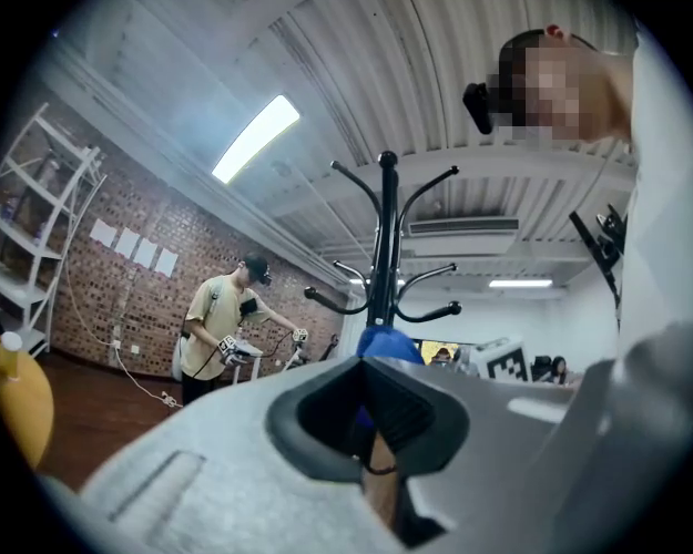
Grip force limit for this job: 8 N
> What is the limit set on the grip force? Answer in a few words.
8 N
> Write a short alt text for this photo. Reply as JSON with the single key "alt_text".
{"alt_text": "Fisheye view past a gripper toward a black coat stand in a room with a brick wall, where a person in a cap stands working"}
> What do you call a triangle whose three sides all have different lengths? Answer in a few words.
A scalene triangle
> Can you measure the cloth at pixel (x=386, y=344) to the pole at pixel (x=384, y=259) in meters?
0.16 meters
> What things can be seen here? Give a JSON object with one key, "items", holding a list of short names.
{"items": ["gripper", "black coat stand", "blue object", "people", "brick wall", "sheets of paper", "white shelf", "ceiling lights", "yellow rounded object", "black and white marker"]}
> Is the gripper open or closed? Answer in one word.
Closed
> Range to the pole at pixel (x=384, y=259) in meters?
0.30 meters
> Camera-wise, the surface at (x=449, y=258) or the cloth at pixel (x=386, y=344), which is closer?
the cloth at pixel (x=386, y=344)
